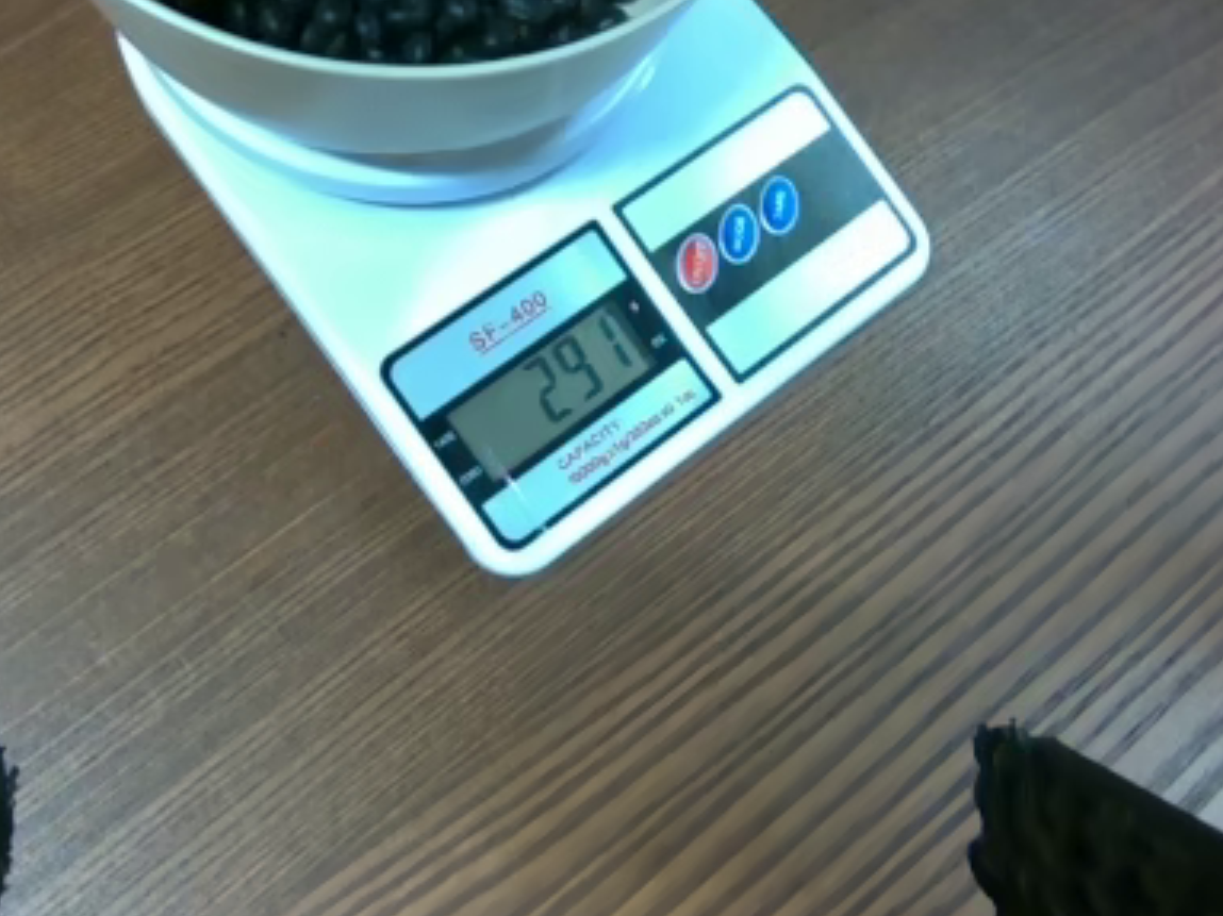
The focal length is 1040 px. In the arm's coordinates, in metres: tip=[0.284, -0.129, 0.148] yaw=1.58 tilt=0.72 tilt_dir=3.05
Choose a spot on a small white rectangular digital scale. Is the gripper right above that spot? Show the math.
Small white rectangular digital scale: at (790, 215)
Going straight down, the gripper lands at: (456, 721)
Gap right in the picture ~ 0.084 m
Gap up in the picture ~ 0.128 m
Picture right, in the arm's axes = (cos(yaw), sin(yaw)) = (cos(1.58), sin(1.58)) = (-0.009, 1.000)
Picture up, in the arm's axes = (-sin(yaw), cos(yaw)) = (-1.000, -0.009)
Move = gap right * picture right + gap up * picture up = 0.084 * (-0.009, 1.000) + 0.128 * (-1.000, -0.009) = (-0.129, 0.083) m
Target = tip + move = (0.284, -0.129) + (-0.129, 0.083) = (0.155, -0.046) m
Distance to move = sqrt((-0.129)**2 + 0.083**2) = 0.153 m
Lined up (within 0.02 m)? 0.153 >= 0.02, so no
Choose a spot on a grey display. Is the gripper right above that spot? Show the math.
Grey display: at (563, 384)
Going straight down, the gripper lands at: (456, 721)
Gap right in the picture ~ 0.024 m
Gap up in the picture ~ 0.080 m
Picture right, in the arm's axes = (cos(yaw), sin(yaw)) = (cos(1.58), sin(1.58)) = (-0.009, 1.000)
Picture up, in the arm's axes = (-sin(yaw), cos(yaw)) = (-1.000, -0.009)
Move = gap right * picture right + gap up * picture up = 0.024 * (-0.009, 1.000) + 0.080 * (-1.000, -0.009) = (-0.080, 0.023) m
Target = tip + move = (0.284, -0.129) + (-0.080, 0.023) = (0.204, -0.106) m
Distance to move = sqrt((-0.080)**2 + 0.023**2) = 0.083 m
Lined up (within 0.02 m)? 0.083 >= 0.02, so no
